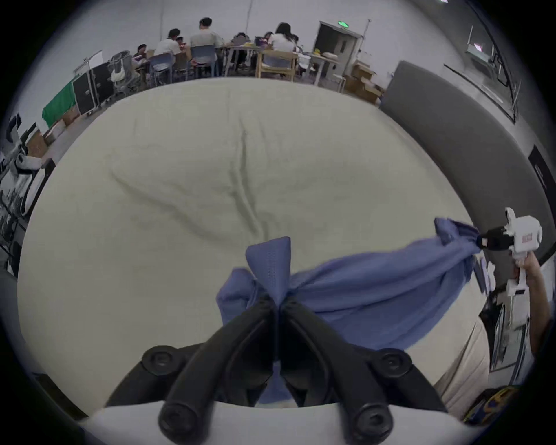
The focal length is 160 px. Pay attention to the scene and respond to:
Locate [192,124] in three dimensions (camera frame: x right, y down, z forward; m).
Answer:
(-0.236, -0.273, 0.360)

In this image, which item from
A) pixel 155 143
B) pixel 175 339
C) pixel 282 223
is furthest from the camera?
pixel 155 143

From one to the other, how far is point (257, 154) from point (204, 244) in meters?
0.21

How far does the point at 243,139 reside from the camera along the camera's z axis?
341 millimetres

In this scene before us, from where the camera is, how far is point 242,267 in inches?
7.85

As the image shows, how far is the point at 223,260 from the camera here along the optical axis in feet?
0.66

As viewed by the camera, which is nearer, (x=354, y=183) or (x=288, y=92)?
(x=354, y=183)

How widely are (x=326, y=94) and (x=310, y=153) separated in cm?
75.0

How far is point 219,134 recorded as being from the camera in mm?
342

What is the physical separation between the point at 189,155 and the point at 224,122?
0.16 metres

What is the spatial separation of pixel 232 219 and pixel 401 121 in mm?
1277

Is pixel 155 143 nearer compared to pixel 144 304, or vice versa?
pixel 144 304

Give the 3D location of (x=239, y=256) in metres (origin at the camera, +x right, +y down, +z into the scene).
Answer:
(-0.050, 0.043, 0.207)

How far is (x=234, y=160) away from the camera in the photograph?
0.980 ft

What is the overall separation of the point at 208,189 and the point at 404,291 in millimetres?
370

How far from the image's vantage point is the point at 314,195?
285 mm

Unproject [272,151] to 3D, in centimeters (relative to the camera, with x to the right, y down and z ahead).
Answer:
(-1.3, -15.3, 33.1)

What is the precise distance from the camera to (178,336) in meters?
0.14

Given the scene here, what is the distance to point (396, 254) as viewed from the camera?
0.24 m

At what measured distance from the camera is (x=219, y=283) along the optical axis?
0.604 ft

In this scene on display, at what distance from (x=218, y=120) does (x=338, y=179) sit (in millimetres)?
358

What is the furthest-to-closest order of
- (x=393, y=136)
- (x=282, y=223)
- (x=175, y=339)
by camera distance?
(x=393, y=136) → (x=282, y=223) → (x=175, y=339)

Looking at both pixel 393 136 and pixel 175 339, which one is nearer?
pixel 175 339
